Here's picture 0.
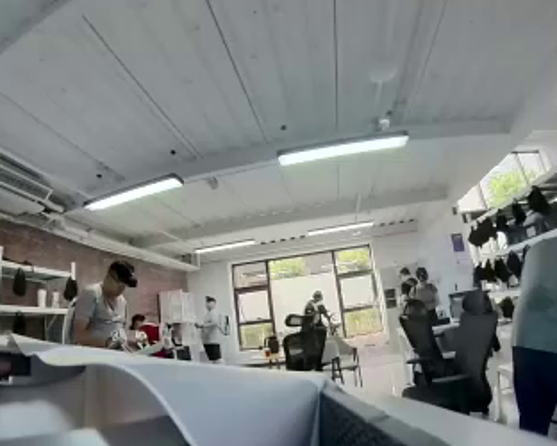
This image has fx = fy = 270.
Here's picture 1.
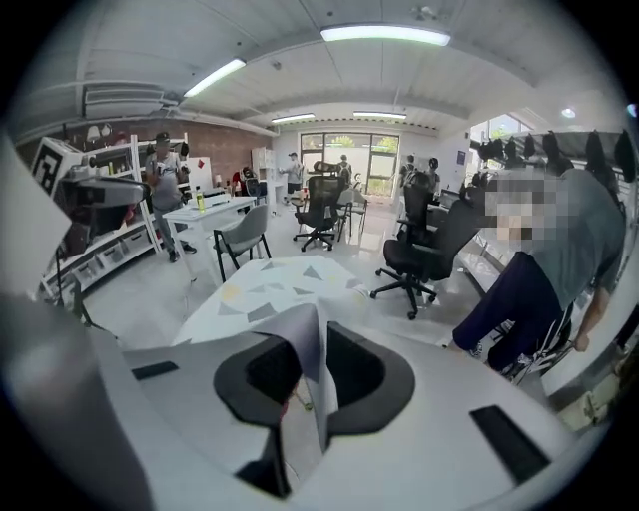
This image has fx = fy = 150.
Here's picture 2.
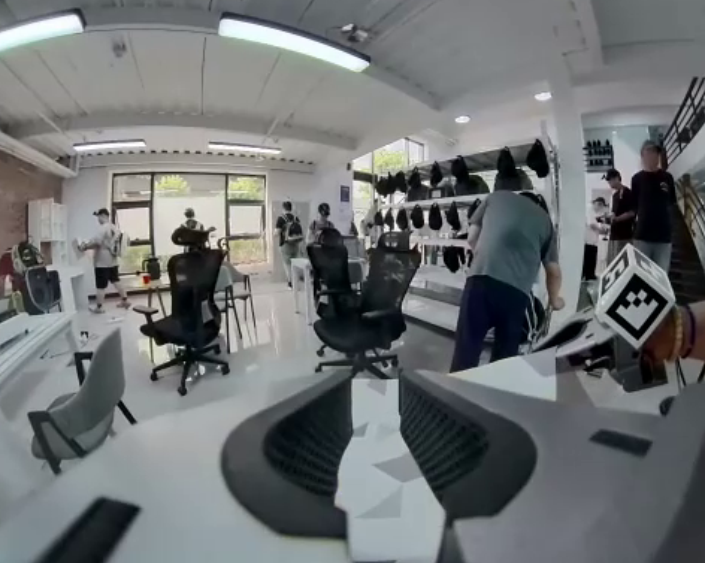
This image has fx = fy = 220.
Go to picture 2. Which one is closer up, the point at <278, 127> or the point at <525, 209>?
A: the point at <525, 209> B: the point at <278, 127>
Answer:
A
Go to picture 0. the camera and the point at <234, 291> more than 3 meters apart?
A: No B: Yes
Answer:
B
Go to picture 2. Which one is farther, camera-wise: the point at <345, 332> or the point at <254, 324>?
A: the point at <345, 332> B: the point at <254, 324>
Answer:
B
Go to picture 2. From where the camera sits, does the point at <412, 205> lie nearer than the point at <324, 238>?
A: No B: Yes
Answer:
A
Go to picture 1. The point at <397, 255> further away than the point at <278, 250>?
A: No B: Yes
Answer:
A
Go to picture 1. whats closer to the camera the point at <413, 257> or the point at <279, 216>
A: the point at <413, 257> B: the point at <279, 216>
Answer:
A
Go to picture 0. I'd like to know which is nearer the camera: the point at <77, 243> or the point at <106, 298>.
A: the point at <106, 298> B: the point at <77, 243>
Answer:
A
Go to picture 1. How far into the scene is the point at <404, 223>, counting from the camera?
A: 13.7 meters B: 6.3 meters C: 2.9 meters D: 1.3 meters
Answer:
D
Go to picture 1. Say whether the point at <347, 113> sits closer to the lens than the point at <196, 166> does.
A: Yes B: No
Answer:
B
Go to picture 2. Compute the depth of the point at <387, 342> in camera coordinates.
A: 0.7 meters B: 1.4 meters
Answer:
B
